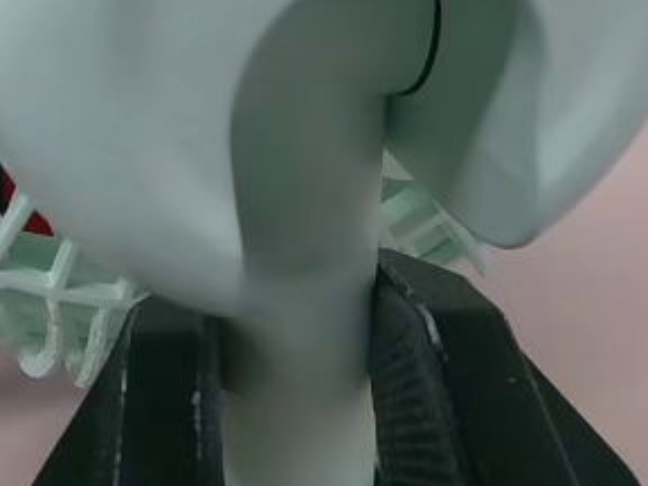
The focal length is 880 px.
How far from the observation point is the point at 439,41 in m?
0.065

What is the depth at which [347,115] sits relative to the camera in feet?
0.227

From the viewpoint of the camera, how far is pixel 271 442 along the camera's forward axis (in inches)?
3.69

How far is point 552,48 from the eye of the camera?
0.195 ft

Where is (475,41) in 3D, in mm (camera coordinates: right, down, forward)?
(10, -14, 62)

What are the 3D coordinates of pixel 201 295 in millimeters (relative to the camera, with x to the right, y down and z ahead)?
(-9, 4, 67)

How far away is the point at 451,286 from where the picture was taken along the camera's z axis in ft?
0.258

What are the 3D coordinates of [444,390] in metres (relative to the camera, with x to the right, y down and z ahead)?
(0.009, 0.011, 0.067)

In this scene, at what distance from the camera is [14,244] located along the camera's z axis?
0.084 meters

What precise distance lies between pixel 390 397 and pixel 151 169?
34mm

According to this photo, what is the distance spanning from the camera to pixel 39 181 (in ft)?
0.198

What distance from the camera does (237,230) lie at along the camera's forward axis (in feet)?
0.201

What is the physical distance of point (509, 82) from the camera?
62 mm
